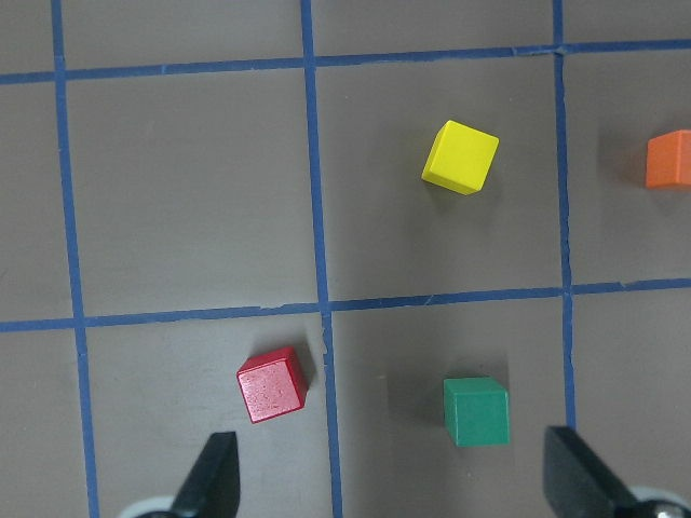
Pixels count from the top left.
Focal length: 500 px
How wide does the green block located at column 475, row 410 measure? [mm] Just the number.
61
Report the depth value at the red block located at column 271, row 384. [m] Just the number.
0.442
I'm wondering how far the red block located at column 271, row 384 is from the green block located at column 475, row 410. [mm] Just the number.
184
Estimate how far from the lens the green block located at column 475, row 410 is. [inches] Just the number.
17.7
